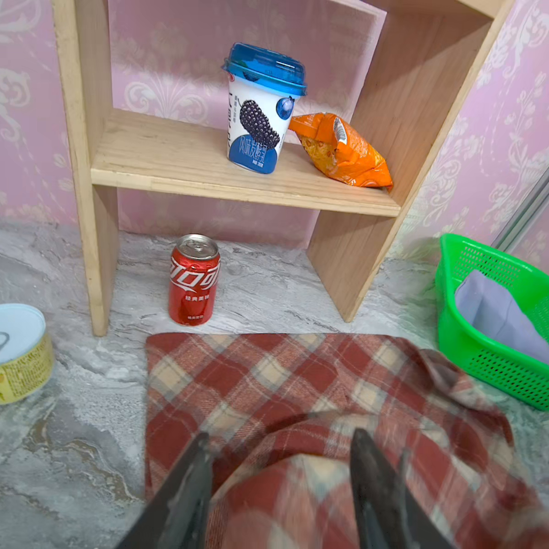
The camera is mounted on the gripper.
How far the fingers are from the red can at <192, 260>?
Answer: About 0.321 meters
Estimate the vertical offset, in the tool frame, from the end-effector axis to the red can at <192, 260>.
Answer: Down: 0.078 meters
